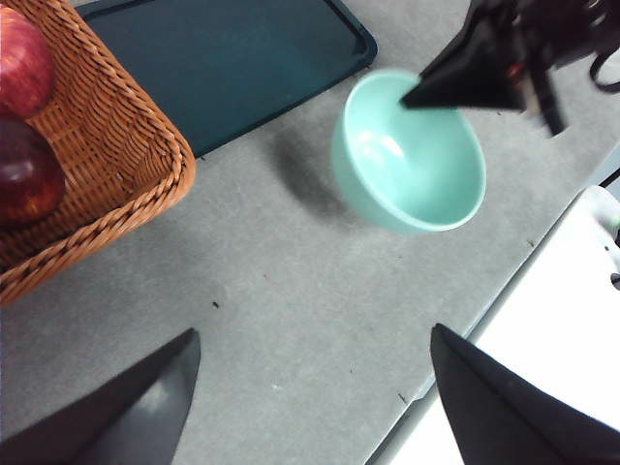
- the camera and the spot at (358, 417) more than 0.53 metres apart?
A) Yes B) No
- B
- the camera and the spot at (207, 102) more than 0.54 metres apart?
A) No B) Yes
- A
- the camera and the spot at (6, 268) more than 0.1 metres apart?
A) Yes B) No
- A
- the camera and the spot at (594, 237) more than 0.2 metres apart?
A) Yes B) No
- A
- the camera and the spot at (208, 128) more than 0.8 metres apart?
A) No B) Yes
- A
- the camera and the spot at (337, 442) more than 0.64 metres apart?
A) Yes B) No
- B
